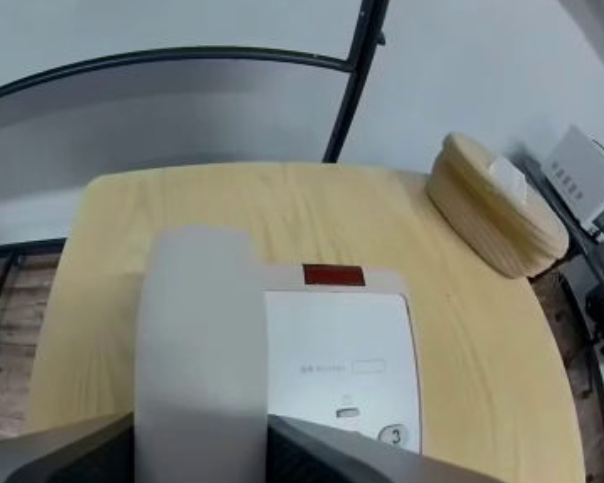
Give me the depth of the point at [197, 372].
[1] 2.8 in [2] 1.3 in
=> 1
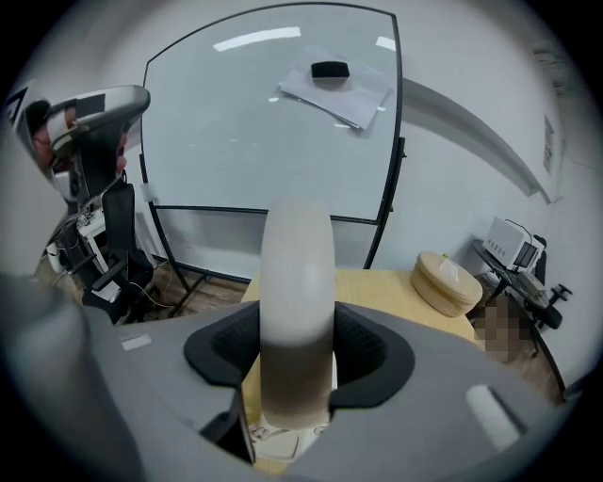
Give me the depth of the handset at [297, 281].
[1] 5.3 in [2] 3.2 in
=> 2
